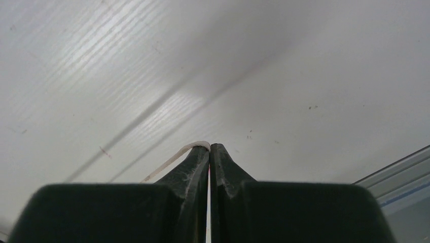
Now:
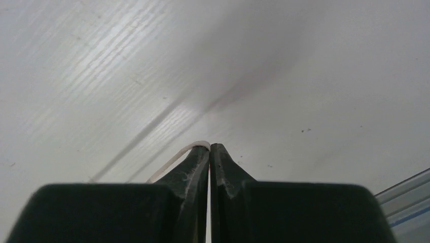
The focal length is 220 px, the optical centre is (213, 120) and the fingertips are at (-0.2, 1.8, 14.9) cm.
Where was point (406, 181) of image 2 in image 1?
[402, 161]
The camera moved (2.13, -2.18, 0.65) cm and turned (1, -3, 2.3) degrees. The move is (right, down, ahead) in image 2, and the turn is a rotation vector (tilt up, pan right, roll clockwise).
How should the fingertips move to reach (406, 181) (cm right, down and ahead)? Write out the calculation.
In image 1: (402, 161)
Lens distortion: small
With the camera's turn undone = (402, 161) rotated by (-1, 3, -2.3) degrees = (425, 159)
Shift in y = 159 - 181 = -22 px
Pixels from centre = 159 - 120 = 39 px
Depth = (focal length * move down - pixels from centre * move ahead) / shift = (220 * (-2.18) - 39 * 0.65) / (-22) = (-479.6 - 25.35) / (-22) = -504.95 / (-22) = 23.0 cm
Right of the camera ~ 20.6 cm
Down from the camera ~ 6.5 cm
Offset = (right, down, depth) - fingertips = (20.6, 6.5, 23.0) - (-0.2, 1.8, 14.9) = (20.8, 4.7, 8.1) cm
Is that point where the fingertips would close? no
